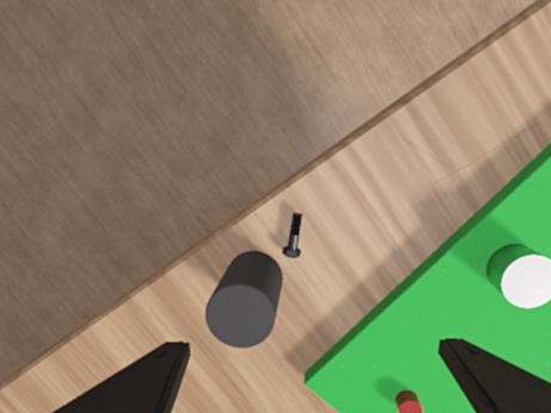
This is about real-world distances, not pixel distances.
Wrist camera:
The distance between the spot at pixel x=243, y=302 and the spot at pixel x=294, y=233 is 0.046 m.
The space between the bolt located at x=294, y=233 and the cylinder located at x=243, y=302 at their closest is 0.006 m.
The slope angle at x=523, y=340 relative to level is 0 deg.
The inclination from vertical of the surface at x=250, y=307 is 90 deg.
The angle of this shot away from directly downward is 13 deg.
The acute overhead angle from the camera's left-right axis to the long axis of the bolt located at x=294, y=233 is 82 deg.
